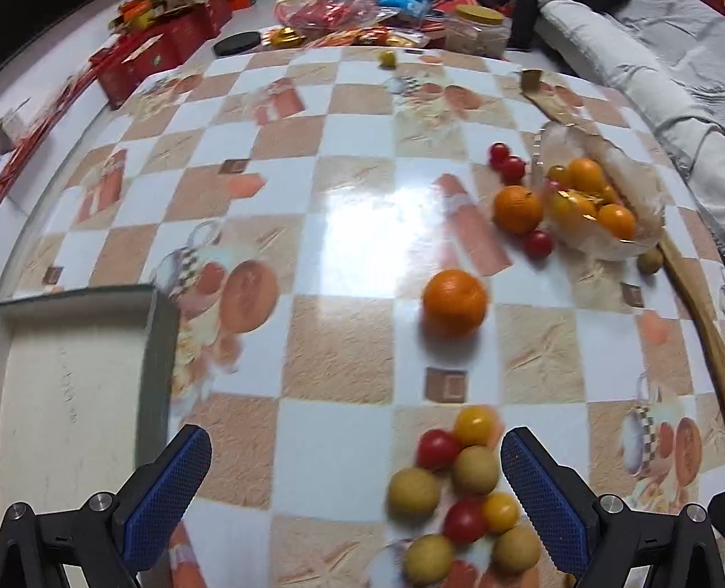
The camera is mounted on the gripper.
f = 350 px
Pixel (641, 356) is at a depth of 7.6 in.
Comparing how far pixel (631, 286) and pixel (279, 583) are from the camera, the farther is pixel (631, 286).
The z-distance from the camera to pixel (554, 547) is 2.4 in.
